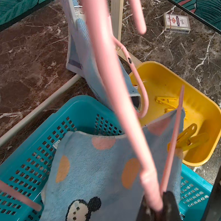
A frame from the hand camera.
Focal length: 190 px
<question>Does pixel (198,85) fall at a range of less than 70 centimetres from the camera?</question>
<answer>yep</answer>
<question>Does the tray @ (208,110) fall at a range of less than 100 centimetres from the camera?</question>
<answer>yep</answer>
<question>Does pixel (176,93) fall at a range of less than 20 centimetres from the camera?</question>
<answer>nope</answer>
